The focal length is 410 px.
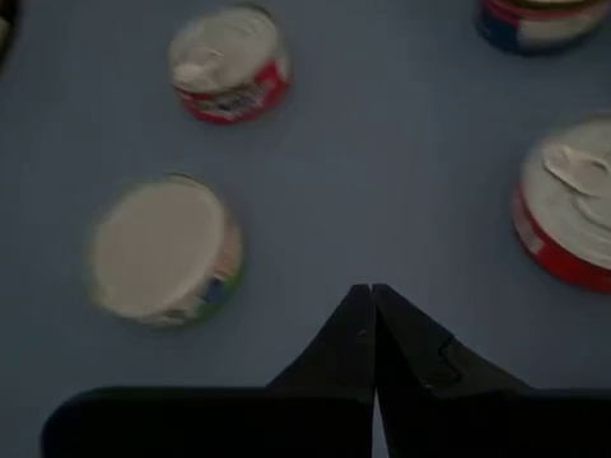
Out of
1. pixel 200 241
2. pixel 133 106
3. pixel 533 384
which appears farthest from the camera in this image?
pixel 133 106

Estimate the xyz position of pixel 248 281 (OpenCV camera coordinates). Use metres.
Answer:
(-0.033, 0.031, 0.243)

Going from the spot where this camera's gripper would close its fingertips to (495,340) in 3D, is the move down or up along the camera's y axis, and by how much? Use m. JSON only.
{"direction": "down", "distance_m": 0.036}

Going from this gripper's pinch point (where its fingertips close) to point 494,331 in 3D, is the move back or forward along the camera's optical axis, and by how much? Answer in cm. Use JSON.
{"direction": "forward", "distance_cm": 9.2}

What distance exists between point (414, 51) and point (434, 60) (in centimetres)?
1.7

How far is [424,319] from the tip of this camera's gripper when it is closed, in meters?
0.029

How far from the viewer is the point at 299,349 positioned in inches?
8.63

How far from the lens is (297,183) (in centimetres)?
26.5

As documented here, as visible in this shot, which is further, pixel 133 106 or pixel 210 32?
pixel 133 106

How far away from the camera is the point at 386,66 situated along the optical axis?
0.290 meters

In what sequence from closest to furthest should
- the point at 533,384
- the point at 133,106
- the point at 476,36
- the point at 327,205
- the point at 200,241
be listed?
the point at 533,384 < the point at 200,241 < the point at 327,205 < the point at 476,36 < the point at 133,106

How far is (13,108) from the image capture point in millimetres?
368

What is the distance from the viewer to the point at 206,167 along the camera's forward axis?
0.947ft

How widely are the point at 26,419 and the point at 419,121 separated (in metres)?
0.293

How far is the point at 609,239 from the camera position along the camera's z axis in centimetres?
17.8

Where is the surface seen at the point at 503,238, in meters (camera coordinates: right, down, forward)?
(0.108, 0.005, 0.218)

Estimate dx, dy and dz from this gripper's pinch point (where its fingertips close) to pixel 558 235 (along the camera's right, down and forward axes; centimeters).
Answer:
(10.0, -1.6, 7.4)

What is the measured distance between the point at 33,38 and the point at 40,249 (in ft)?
0.795

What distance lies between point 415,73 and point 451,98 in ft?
0.111

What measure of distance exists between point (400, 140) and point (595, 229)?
122 millimetres

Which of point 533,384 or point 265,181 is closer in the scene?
point 533,384

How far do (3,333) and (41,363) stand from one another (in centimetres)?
3.9

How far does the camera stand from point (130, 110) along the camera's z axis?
33.2 cm

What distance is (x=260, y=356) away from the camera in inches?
8.75

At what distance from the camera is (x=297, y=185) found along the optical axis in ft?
0.869

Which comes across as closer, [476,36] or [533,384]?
[533,384]

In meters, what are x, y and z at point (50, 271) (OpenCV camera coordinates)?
(-0.170, 0.029, 0.282)
